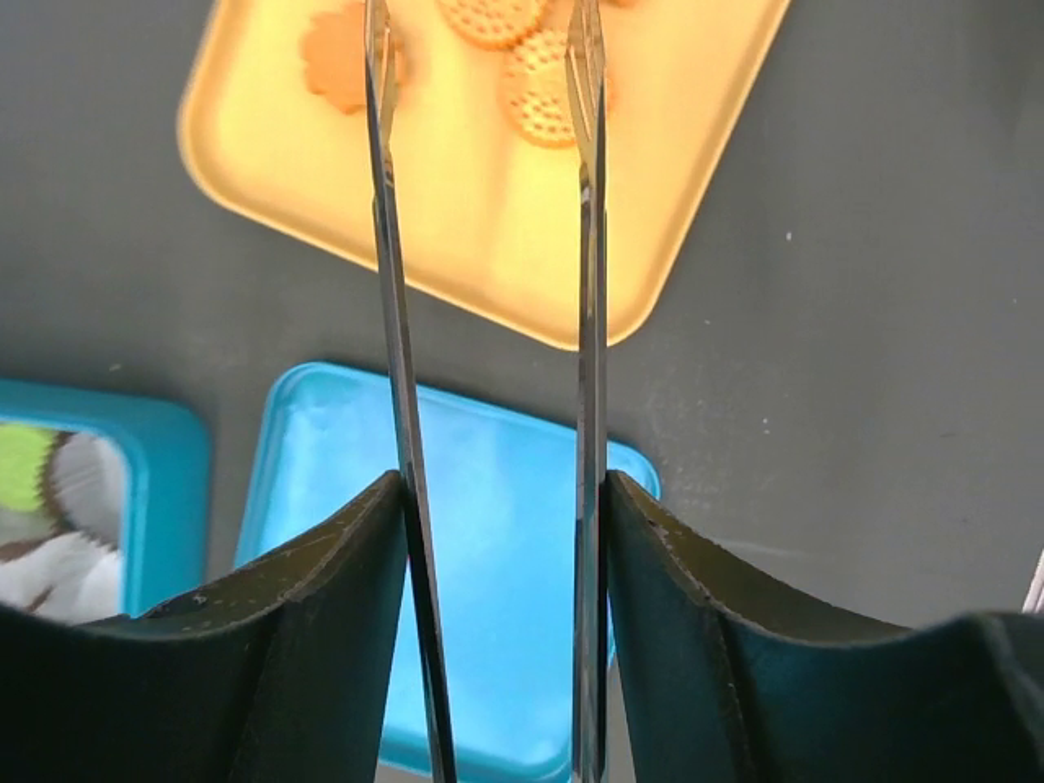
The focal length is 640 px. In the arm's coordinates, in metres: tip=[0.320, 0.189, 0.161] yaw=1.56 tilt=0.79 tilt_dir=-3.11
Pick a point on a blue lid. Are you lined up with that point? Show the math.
Blue lid: pixel (501, 465)
Spot straight below the gripper: (523, 414)
Offset right in the picture ~ -0.010 m
Offset up in the picture ~ -0.025 m
Picture right, in the arm's axes = (cos(yaw), sin(yaw)) = (cos(1.56), sin(1.56)) = (0.011, 1.000)
Picture up, in the arm's axes = (-sin(yaw), cos(yaw)) = (-1.000, 0.011)
Move = offset right * picture right + offset up * picture up = -0.010 * (0.011, 1.000) + (-0.025) * (-1.000, 0.011) = (0.025, -0.010) m
Target = tip + move = (0.320, 0.189) + (0.025, -0.010) = (0.345, 0.179) m
Distance to move = sqrt(0.025**2 + (-0.010)**2) = 0.027 m
Lined up (within 0.02 m)? 0.027 >= 0.02, so no
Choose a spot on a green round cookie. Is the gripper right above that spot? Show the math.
Green round cookie: pixel (26, 444)
Spot straight below the gripper: (523, 414)
Offset right in the picture ~ -0.221 m
Offset up in the picture ~ -0.015 m
Picture right, in the arm's axes = (cos(yaw), sin(yaw)) = (cos(1.56), sin(1.56)) = (0.011, 1.000)
Picture up, in the arm's axes = (-sin(yaw), cos(yaw)) = (-1.000, 0.011)
Move = offset right * picture right + offset up * picture up = -0.221 * (0.011, 1.000) + (-0.015) * (-1.000, 0.011) = (0.013, -0.221) m
Target = tip + move = (0.320, 0.189) + (0.013, -0.221) = (0.333, -0.032) m
Distance to move = sqrt(0.013**2 + (-0.221)**2) = 0.221 m
Lined up (within 0.02 m)? 0.221 >= 0.02, so no
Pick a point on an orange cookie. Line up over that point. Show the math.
Orange cookie: pixel (331, 44)
Spot straight below the gripper: (523, 414)
Offset right in the picture ~ -0.083 m
Offset up in the picture ~ 0.158 m
Picture right, in the arm's axes = (cos(yaw), sin(yaw)) = (cos(1.56), sin(1.56)) = (0.011, 1.000)
Picture up, in the arm's axes = (-sin(yaw), cos(yaw)) = (-1.000, 0.011)
Move = offset right * picture right + offset up * picture up = -0.083 * (0.011, 1.000) + 0.158 * (-1.000, 0.011) = (-0.159, -0.081) m
Target = tip + move = (0.320, 0.189) + (-0.159, -0.081) = (0.161, 0.108) m
Distance to move = sqrt((-0.159)**2 + (-0.081)**2) = 0.178 m
Lined up before moving (within 0.02 m)? 0.178 >= 0.02, so no
